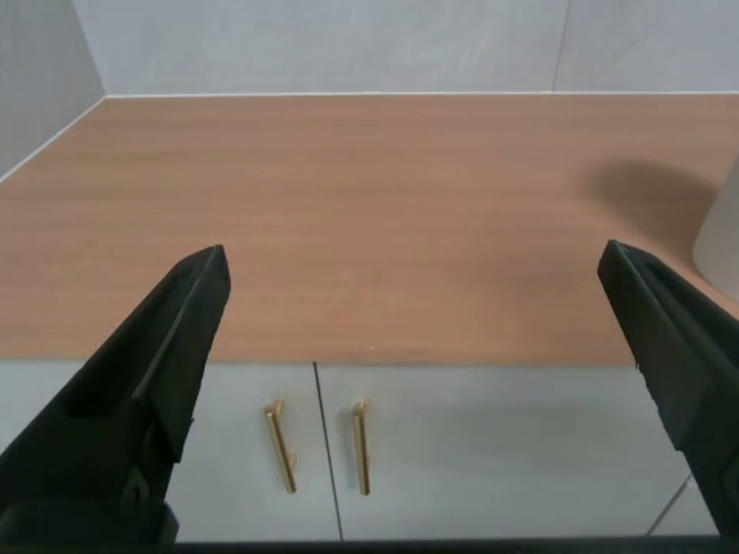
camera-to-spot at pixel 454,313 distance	43.4 cm
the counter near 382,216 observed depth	56.2 cm
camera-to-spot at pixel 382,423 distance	48.5 cm
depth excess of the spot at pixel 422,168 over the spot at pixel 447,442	14.7 cm
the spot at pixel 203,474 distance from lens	56.1 cm
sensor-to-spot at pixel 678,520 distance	63.4 cm
